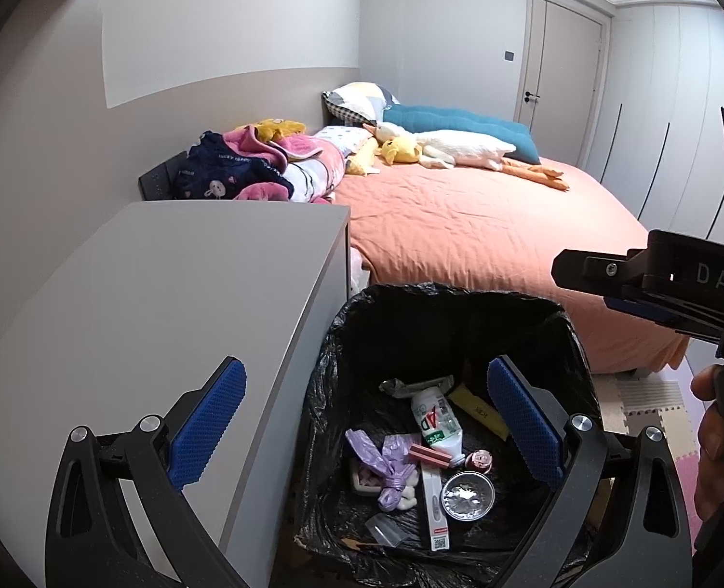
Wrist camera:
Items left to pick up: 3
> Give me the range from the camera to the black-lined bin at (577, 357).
13 in.
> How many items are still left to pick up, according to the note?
There are 3 items left to pick up.
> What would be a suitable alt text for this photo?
A gripper reaches over a lined bin of rubbish beside a grey cabinet in a bedroom.
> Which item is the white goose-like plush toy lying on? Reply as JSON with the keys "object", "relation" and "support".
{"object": "white plush toy", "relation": "on", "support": "bed"}
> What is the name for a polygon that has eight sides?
A polygon with eight sides is called an octagon.
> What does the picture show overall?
It shows a bedroom with a bed, soft toys and piled clothes, seen past gripper jaws held above an open bin with some litter inside.
